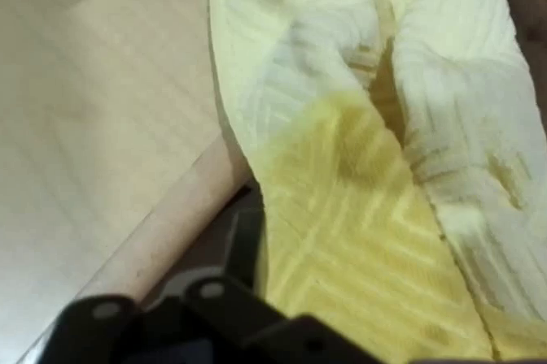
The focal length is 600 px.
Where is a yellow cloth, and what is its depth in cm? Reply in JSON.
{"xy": [386, 213], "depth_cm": 23.3}
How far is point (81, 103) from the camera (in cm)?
29.8
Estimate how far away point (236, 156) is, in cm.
30.9
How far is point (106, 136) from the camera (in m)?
0.30
